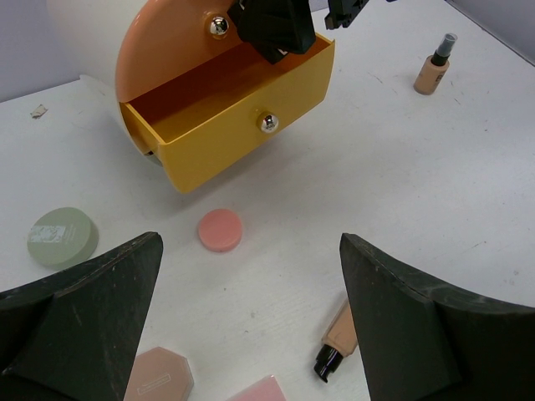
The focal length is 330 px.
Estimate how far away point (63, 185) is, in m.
0.467
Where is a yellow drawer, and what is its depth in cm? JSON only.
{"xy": [197, 114], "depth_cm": 39.2}
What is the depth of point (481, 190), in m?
0.462
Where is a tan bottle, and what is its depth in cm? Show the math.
Position in the image: (435, 67)
Edge pixels: (426, 58), (447, 69)
Apparent span = √((447 - 426)² + (69 - 58)²) = 24 px
Actual span ≈ 3.6 cm
Depth = focal length · actual span / apparent span = 330 · 3.6 / 24 = 49.5 cm
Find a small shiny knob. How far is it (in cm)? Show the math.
Position in the image: (218, 24)
Edge pixels: (211, 34), (226, 19)
Apparent span = √((226 - 211)² + (34 - 19)²) = 21 px
Actual span ≈ 2.0 cm
Depth = focal length · actual span / apparent span = 330 · 2.0 / 21 = 31.4 cm
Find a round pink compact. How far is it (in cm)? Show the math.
Position in the image: (220, 227)
Edge pixels: (198, 230), (242, 230)
Apparent span = 242 - 198 = 44 px
Actual span ≈ 5.5 cm
Depth = focal length · actual span / apparent span = 330 · 5.5 / 44 = 41.2 cm
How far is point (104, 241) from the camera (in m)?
0.426
